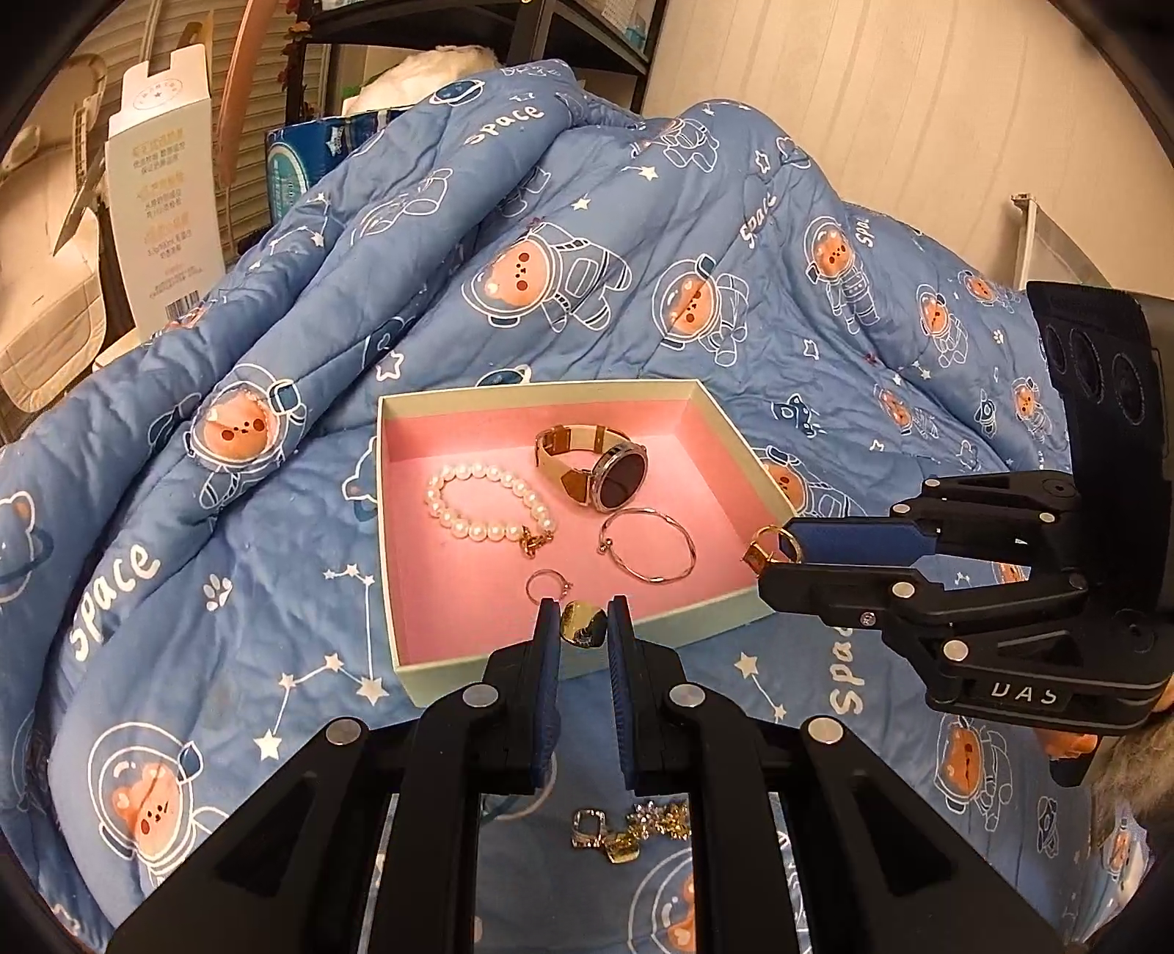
How wide is the watch where the fingers would close on it?
about 0.067 metres
What is the true 3D distance from the watch near (613, 481) to the blue space-print quilt near (258, 561)?
about 0.193 metres
